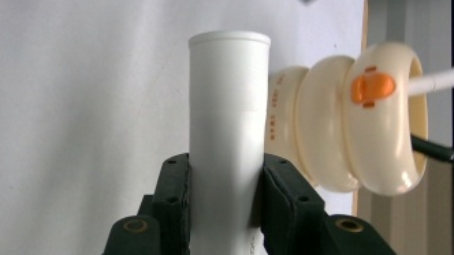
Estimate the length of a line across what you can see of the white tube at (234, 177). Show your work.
True size: about 1.9 cm
Edge pixels: (190, 177), (259, 177)
Size in pixels = 259 - 190 = 69 px
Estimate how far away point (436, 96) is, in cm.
120.5
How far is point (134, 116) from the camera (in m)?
0.15
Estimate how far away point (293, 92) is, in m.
0.21
